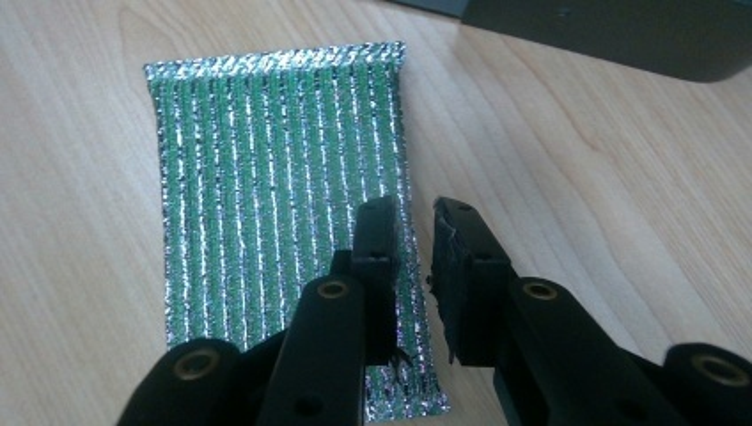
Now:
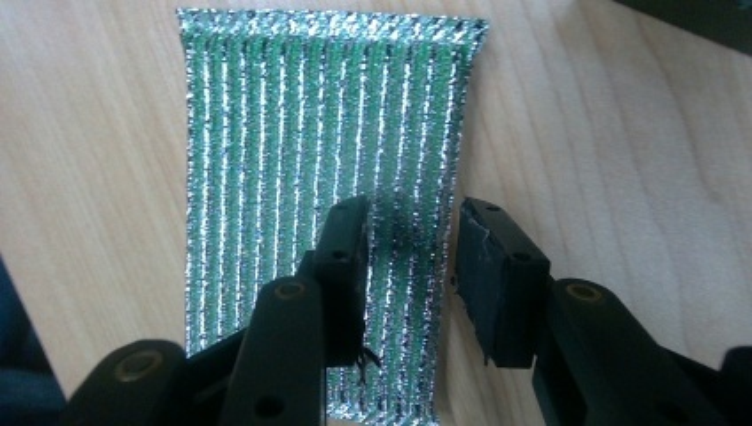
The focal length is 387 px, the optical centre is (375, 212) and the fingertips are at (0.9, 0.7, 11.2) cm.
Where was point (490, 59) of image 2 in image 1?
[410, 77]
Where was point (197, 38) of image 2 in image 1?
[165, 83]
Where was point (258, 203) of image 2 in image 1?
[236, 213]
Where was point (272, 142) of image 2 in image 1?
[244, 157]
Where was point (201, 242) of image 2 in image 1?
[181, 263]
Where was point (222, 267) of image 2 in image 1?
[205, 284]
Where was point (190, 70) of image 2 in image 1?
[160, 109]
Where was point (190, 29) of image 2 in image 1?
[157, 78]
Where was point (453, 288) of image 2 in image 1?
[428, 287]
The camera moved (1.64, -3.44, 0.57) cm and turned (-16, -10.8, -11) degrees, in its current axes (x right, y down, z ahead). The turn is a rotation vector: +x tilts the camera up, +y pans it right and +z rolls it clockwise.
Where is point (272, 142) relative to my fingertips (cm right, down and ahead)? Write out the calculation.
Match in image 1: (244, 157)
Lens distortion: small
Without the rotation = (244, 157) rotated by (16, 10.8, 11) degrees = (337, 26)
Parallax in y = 26 − 142 = -116 px
Pixels from centre = 26 − 212 = -186 px
Depth = (focal length × move down − pixels from centre × move ahead) / parallax = (387 × (-3.44) − (-186) × 0.57) / (-116) = (-1331.28 − (-106.02)) / (-116) = -1225.26 / (-116) = 10.6 cm
Right of the camera = (x − centre x) × depth / focal length = (272 − 375) × 10.6 / 387 = -2.8 cm
Down from the camera = (y − centre y) × depth / focal length = (142 − 212) × 10.6 / 387 = -1.9 cm
Offset = (right, down, depth) − fingertips = (-2.8, -1.9, 10.6) − (0.9, 0.7, 11.2) = (-3.7, -2.6, -0.6) cm
Between the fingers? no
